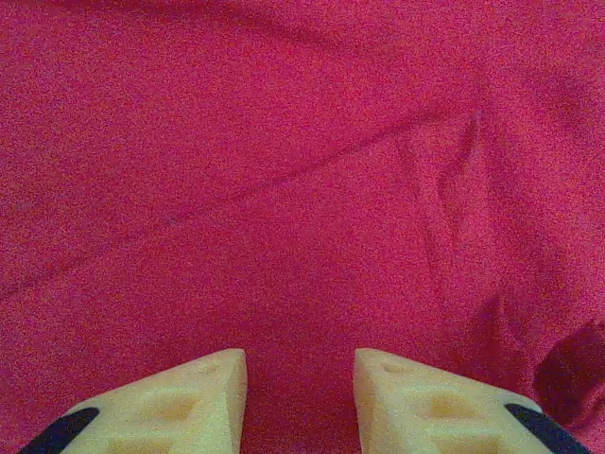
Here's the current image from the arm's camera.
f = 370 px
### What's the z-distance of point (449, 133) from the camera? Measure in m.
0.11 m

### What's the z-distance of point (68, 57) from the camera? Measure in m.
0.09 m

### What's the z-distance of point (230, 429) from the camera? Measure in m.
0.07 m

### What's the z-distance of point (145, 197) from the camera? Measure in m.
0.10 m

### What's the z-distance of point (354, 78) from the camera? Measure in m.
0.10 m

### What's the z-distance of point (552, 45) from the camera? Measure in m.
0.11 m

